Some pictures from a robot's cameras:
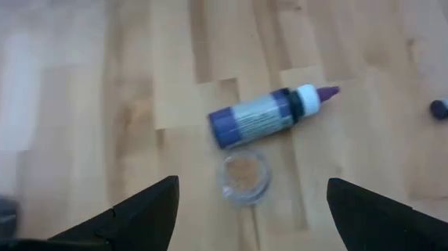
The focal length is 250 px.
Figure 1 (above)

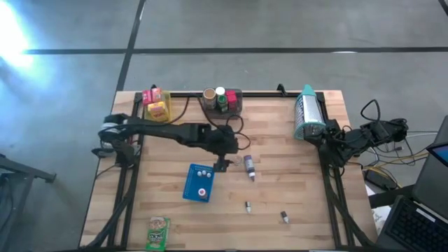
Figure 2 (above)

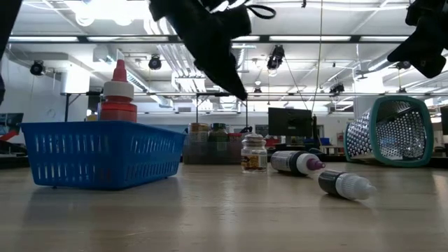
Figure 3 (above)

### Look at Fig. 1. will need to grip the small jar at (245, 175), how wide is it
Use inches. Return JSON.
{"value_in": 1.4}

